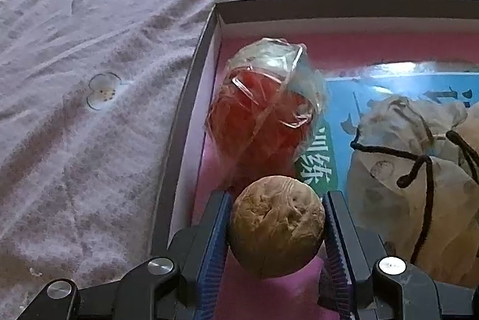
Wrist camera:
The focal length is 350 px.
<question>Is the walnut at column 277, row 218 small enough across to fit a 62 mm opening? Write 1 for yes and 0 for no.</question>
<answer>1</answer>
